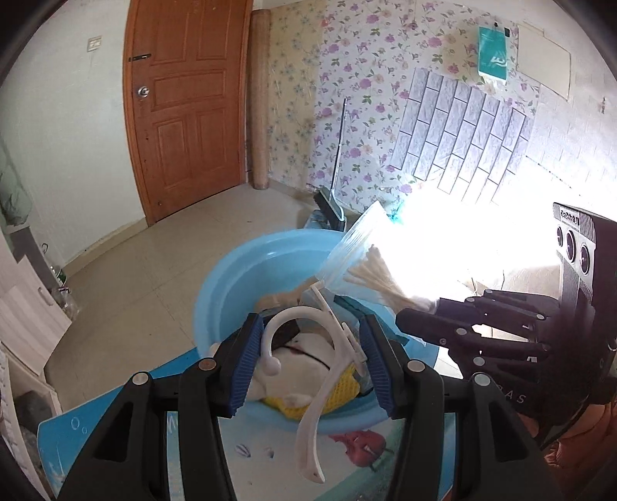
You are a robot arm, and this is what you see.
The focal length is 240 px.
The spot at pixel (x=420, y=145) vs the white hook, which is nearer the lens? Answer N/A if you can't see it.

the white hook

